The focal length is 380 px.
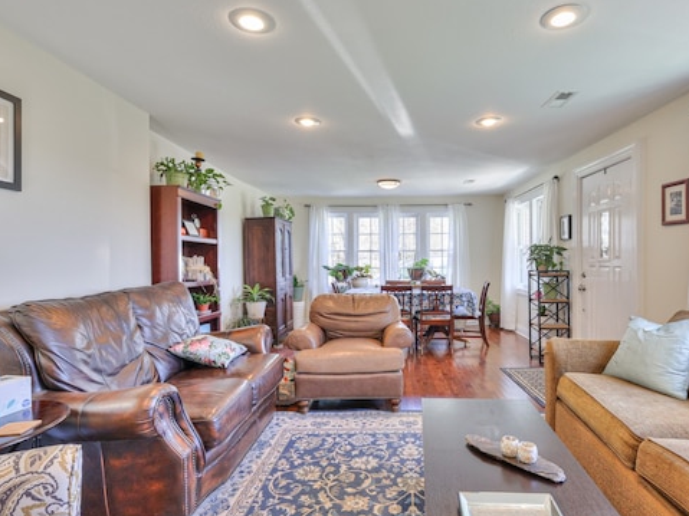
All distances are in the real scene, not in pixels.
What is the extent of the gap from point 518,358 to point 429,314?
1197mm

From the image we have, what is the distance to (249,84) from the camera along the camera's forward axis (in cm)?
265

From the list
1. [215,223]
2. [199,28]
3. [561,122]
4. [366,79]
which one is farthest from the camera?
[215,223]

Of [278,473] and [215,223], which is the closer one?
[278,473]

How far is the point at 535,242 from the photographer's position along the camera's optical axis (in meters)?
5.42

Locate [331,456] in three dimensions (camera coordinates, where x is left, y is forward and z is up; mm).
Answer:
(64, 2319, -1206)

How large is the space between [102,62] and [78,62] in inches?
6.1

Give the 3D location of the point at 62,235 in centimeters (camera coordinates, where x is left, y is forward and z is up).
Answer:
(166, 251, 13)

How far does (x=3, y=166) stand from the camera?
7.08 feet

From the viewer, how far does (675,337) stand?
1.93 meters

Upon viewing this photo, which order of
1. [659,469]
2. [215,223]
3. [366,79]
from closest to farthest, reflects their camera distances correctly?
[659,469] → [366,79] → [215,223]

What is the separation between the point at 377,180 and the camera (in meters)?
5.50

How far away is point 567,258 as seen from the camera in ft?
14.2

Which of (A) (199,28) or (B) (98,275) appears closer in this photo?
(A) (199,28)

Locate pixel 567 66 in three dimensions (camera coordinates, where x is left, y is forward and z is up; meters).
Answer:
(-1.37, 2.22, 1.17)

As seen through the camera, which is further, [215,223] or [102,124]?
[215,223]

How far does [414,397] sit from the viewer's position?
324 cm

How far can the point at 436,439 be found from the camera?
5.35ft

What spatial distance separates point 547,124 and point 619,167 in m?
0.88

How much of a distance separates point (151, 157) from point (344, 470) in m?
3.14

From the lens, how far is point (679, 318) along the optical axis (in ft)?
7.15

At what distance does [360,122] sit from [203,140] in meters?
1.62

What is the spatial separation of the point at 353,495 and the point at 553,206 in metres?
4.16
